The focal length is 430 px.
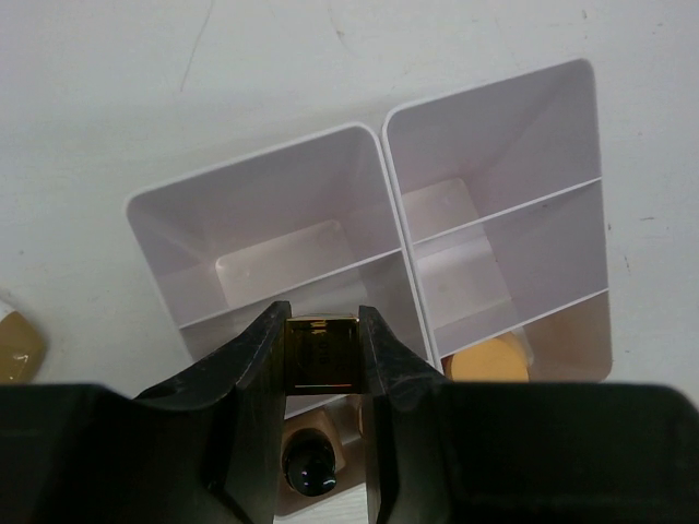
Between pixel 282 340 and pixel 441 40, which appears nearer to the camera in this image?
pixel 282 340

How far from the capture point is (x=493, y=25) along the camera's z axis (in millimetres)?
321

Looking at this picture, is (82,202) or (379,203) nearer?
(379,203)

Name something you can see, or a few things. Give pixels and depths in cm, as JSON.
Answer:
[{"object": "tan-orange sponge", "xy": [488, 358], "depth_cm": 20.7}, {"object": "white compartment box", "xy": [347, 180], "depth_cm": 19.8}, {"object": "black-capped bottle", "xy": [308, 464], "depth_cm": 17.4}]

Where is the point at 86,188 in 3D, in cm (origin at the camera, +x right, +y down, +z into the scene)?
(-16.7, -5.1, 27.9)

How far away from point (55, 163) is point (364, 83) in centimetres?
21.6

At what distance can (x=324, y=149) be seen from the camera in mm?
165

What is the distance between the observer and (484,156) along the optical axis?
243mm

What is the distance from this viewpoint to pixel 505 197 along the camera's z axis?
0.851ft

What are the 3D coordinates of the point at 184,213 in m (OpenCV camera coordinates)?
(-0.064, -0.021, 0.174)

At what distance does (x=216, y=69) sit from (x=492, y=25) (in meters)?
0.207

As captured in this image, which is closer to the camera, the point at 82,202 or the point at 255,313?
the point at 255,313

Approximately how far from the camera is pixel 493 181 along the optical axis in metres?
0.268

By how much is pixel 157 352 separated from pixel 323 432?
5.14 inches

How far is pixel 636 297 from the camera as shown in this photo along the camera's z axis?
302 mm

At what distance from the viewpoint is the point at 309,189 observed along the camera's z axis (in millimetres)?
202

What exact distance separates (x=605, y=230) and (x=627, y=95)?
0.196 m

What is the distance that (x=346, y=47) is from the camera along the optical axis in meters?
0.308
